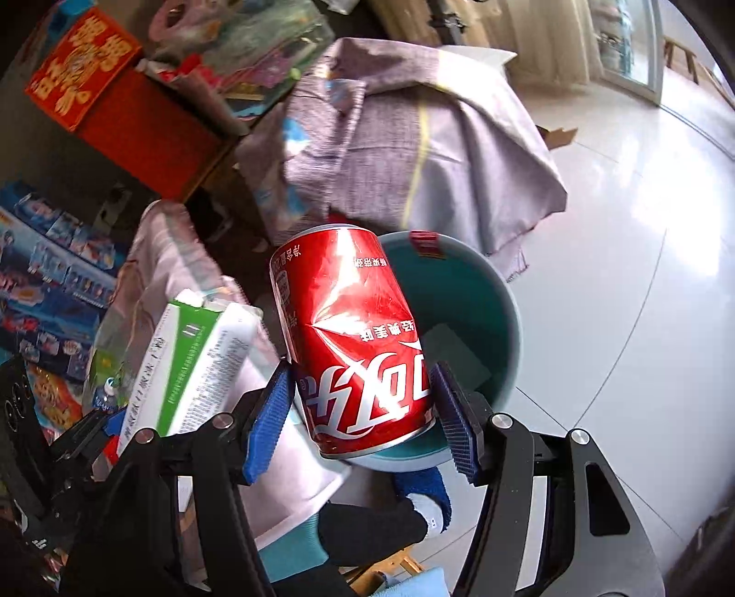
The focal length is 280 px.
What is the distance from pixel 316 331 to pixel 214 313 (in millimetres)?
101

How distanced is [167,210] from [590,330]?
3.221 feet

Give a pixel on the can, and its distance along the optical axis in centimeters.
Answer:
[353, 349], 10.0 centimeters

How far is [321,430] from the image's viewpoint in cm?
9.7

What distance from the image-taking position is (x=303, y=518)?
0.162 m

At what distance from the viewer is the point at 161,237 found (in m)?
0.421

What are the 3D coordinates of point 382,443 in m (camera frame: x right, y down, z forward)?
(0.007, 0.053, 0.092)

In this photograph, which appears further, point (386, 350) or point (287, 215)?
point (287, 215)

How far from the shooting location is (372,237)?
129mm

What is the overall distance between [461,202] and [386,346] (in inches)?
14.25

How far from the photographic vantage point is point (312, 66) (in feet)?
1.041

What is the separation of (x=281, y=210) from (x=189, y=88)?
1.357 feet

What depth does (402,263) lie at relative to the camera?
0.322 meters

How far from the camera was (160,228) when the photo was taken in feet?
1.474

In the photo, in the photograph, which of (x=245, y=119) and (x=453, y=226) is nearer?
(x=453, y=226)

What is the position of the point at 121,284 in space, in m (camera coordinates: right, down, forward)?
(-0.600, -0.030, 0.506)

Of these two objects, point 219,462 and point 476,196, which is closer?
point 219,462

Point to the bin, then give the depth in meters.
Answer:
[501, 317], 0.234 meters

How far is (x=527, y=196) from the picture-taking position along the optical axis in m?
0.443
